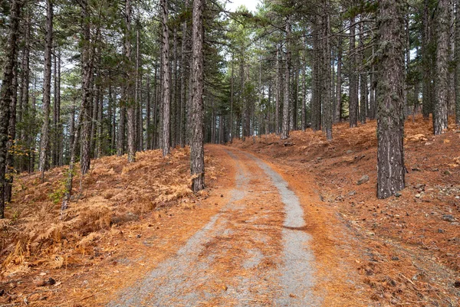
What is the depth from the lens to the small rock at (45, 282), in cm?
312.9
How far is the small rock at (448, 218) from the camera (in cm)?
525.2
